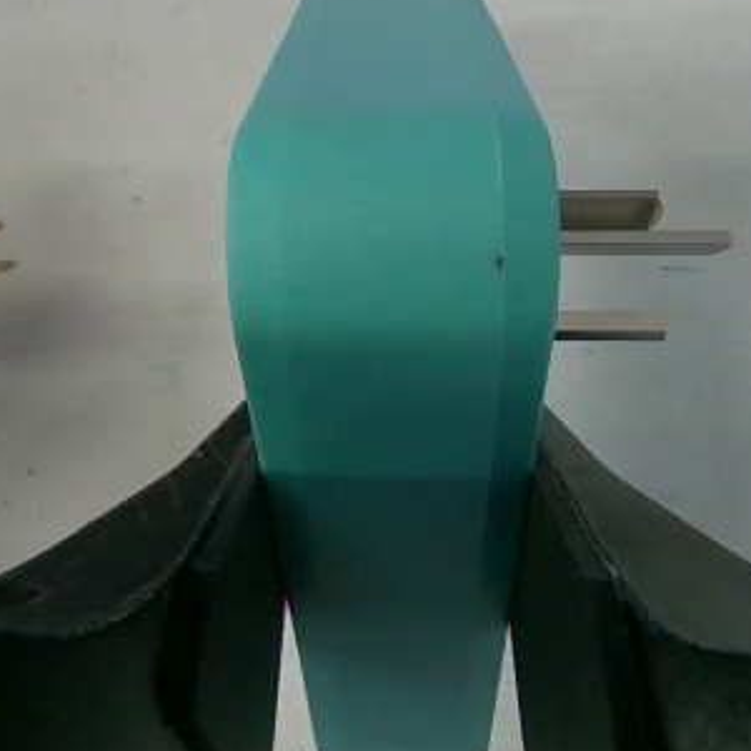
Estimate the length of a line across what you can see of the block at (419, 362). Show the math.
Real span ≈ 2.9 cm
Endpoints: (241, 362), (549, 362)
Apparent span = 549 − 241 = 308 px
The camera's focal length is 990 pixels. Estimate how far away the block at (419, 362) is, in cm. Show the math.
Distance = focal length × real span ÷ apparent span = 990 × 2.9 ÷ 308 = 9.3 cm
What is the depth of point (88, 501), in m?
0.326
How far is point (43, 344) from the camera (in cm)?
35.1
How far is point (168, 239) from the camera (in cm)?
33.3
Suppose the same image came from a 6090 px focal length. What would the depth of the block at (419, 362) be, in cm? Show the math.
Distance = focal length × real span ÷ apparent span = 6090 × 2.9 ÷ 308 = 57.3 cm
